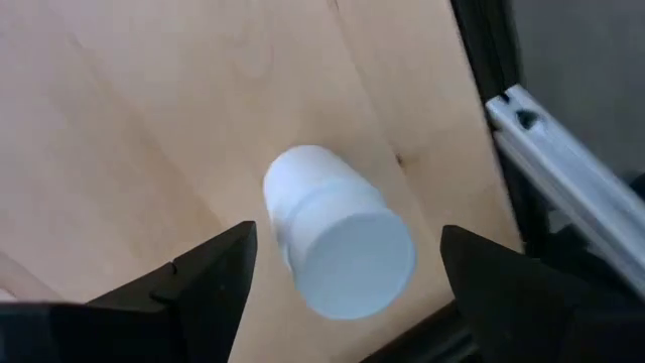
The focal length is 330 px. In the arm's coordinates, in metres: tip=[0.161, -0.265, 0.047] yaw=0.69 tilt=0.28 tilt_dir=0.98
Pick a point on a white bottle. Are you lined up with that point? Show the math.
White bottle: pixel (338, 242)
Spot straight below the gripper: (355, 241)
Offset right in the image ~ -0.008 m
Offset up in the image ~ 0.006 m
Image right, in the arm's axes = (cos(yaw), sin(yaw)) = (cos(0.69), sin(0.69)) = (0.771, 0.637)
Image up, in the arm's axes = (-sin(yaw), cos(yaw)) = (-0.637, 0.771)
Move = offset right * image right + offset up * image up = -0.008 * (0.771, 0.637) + 0.006 * (-0.637, 0.771) = (-0.010, 0.000) m
New position = tip + move = (0.161, -0.265) + (-0.010, 0.000) = (0.151, -0.265) m
Distance to move = sqrt((-0.010)**2 + 0.000**2) = 0.010 m
Lined up (within 0.02 m)? 0.010 < 0.02, so yes
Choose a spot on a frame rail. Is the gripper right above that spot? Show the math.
Frame rail: pixel (564, 160)
Spot straight below the gripper: (355, 241)
Offset right in the image ~ 0.131 m
Offset up in the image ~ 0.015 m
Image right, in the arm's axes = (cos(yaw), sin(yaw)) = (cos(0.69), sin(0.69)) = (0.771, 0.637)
Image up, in the arm's axes = (-sin(yaw), cos(yaw)) = (-0.637, 0.771)
Move = offset right * image right + offset up * image up = 0.131 * (0.771, 0.637) + 0.015 * (-0.637, 0.771) = (0.091, 0.095) m
New position = tip + move = (0.161, -0.265) + (0.091, 0.095) = (0.252, -0.170) m
Distance to move = sqrt(0.091**2 + 0.095**2) = 0.132 m
Lined up (within 0.02 m)? 0.132 >= 0.02, so no
